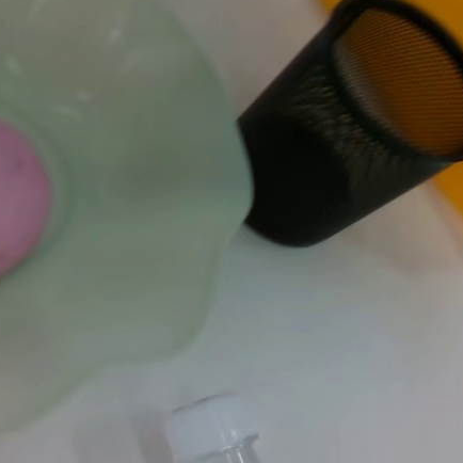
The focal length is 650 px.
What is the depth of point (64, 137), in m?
0.305
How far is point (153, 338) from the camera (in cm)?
26.3
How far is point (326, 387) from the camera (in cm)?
31.2
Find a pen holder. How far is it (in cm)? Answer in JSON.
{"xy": [363, 132], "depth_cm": 25.2}
